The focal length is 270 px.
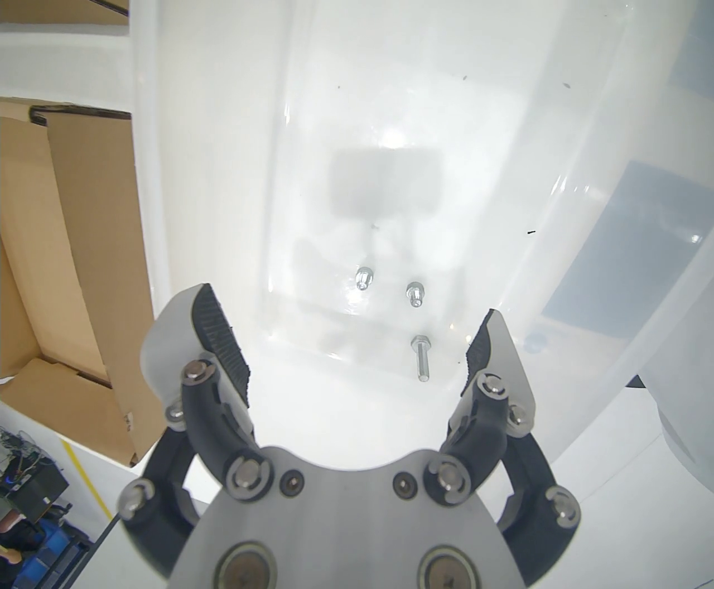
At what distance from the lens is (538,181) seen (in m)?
0.154

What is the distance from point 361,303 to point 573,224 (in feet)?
0.483

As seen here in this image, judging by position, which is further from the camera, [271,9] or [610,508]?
[610,508]

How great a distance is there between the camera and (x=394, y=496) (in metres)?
0.057

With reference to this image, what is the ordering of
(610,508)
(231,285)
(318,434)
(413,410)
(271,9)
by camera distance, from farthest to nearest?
(610,508), (318,434), (413,410), (231,285), (271,9)

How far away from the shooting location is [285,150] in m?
0.169

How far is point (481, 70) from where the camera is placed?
136 millimetres

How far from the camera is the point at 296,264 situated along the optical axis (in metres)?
0.203

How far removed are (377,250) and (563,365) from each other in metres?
0.173

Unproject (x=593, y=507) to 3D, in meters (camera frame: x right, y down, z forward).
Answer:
(1.304, 1.113, 1.268)

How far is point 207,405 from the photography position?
71 mm

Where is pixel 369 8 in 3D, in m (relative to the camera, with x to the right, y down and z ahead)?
(0.012, -0.154, 0.131)

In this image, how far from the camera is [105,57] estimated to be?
15.8 centimetres

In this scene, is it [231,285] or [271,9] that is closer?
[271,9]

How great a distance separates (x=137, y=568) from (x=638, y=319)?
0.954 meters

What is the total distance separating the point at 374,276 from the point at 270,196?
9.3 cm

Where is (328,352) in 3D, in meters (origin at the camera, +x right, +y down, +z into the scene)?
(-0.017, 0.048, 0.234)

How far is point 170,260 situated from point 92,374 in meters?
0.233

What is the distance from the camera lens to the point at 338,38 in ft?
0.458

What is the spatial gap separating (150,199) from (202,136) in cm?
6.6

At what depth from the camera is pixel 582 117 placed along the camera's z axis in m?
0.136

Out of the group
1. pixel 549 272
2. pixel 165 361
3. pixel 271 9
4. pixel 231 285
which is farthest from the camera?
pixel 231 285

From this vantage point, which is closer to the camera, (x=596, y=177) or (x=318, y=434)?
(x=596, y=177)
